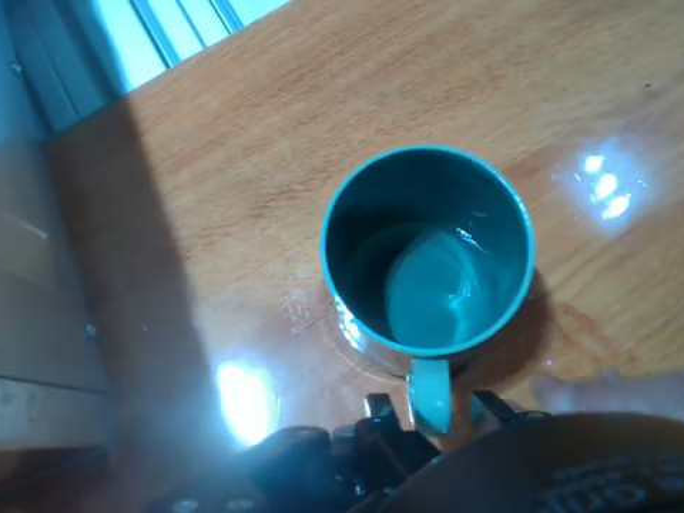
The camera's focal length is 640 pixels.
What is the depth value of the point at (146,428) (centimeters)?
34
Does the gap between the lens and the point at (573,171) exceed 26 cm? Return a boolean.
true
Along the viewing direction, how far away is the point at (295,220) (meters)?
0.37
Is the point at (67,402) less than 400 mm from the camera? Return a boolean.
true
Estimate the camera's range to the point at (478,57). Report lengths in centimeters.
39
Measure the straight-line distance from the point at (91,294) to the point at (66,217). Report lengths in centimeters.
5
